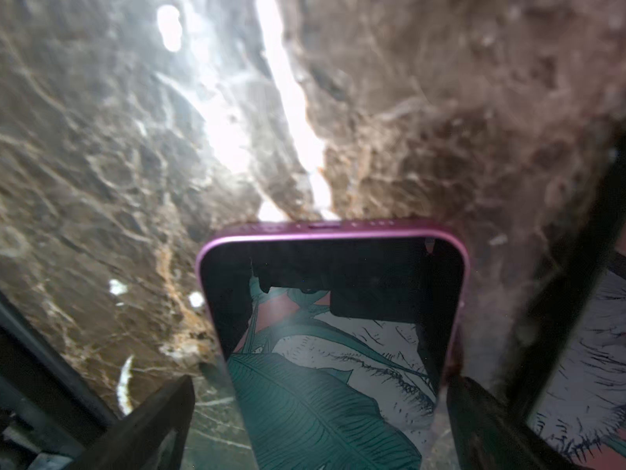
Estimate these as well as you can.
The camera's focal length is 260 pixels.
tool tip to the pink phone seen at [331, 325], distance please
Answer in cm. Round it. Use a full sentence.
The Euclidean distance from the gripper fingertips to the pink phone seen at [331, 325] is 3 cm.
